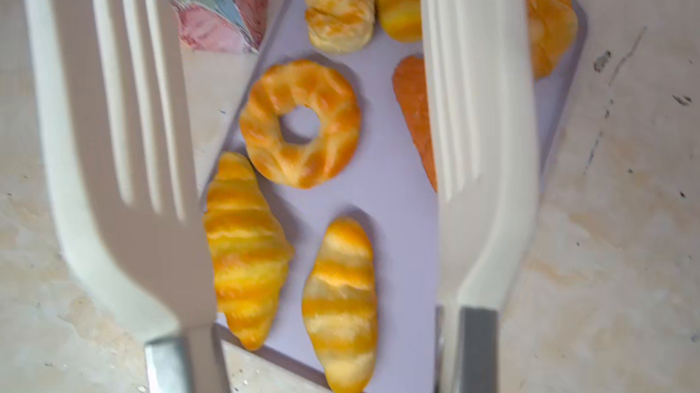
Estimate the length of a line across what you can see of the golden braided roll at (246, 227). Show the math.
Actual span ≈ 14.5 cm
Endpoints: (234, 154), (265, 338)
Span in pixels = sqrt((265 - 234)^2 + (338 - 154)^2) = 187 px
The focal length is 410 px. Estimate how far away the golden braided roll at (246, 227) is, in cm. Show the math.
Distance = focal length * actual span / span in pixels = 410 * 14.5 / 187 = 31.8 cm
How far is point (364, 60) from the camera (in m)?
0.37
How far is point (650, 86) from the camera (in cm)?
36.2
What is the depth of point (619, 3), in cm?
37.3
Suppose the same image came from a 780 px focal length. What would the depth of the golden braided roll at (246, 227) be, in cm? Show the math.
Distance = focal length * actual span / span in pixels = 780 * 14.5 / 187 = 60.5 cm
